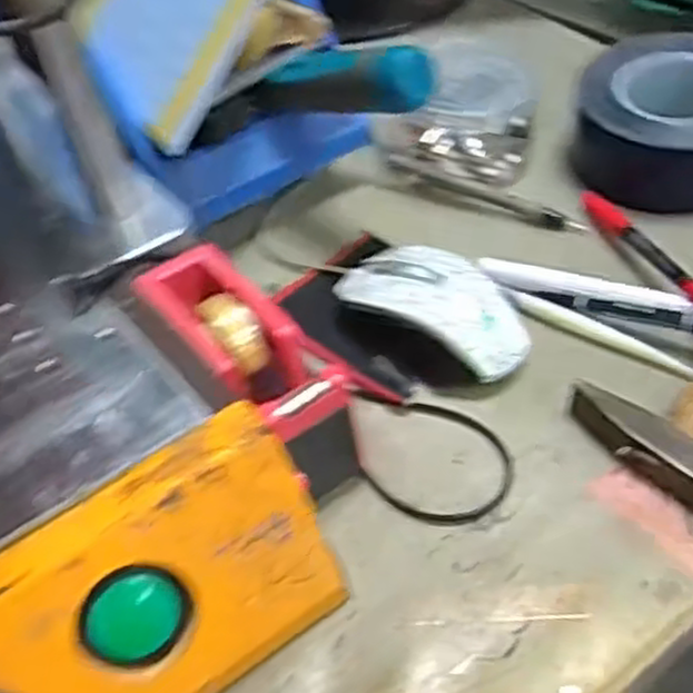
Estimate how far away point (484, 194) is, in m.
0.555
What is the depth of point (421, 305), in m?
0.457
